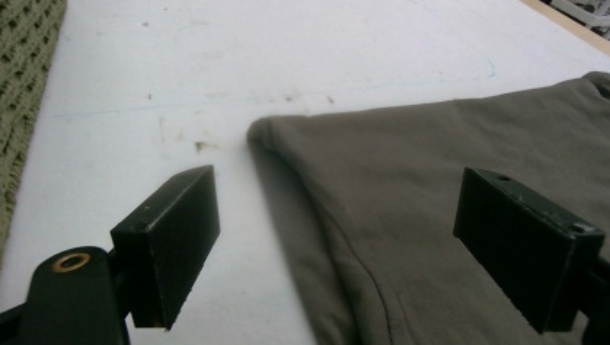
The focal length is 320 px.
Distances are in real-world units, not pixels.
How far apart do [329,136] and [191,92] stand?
0.336ft

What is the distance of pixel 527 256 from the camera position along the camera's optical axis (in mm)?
72

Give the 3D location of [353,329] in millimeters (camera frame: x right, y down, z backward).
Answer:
(21, 68, -136)

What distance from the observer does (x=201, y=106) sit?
0.699 ft

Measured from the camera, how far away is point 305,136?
19.8 cm

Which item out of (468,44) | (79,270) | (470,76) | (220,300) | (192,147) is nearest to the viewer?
(79,270)

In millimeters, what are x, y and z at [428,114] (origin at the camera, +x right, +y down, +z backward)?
(94, -44, -238)

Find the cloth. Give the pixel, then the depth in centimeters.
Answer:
(447, 157), 21.5 centimeters

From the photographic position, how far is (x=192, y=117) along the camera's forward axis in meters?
0.206

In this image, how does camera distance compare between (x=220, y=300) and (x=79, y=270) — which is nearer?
(x=79, y=270)

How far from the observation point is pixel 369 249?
0.160 meters

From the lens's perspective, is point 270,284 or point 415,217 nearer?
point 270,284

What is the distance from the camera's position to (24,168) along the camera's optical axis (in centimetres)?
16.2

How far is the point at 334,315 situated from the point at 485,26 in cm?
40.2

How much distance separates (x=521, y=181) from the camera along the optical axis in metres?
0.210

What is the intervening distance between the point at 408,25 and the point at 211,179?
0.333 meters

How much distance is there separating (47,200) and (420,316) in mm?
186

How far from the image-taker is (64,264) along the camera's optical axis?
0.063 m
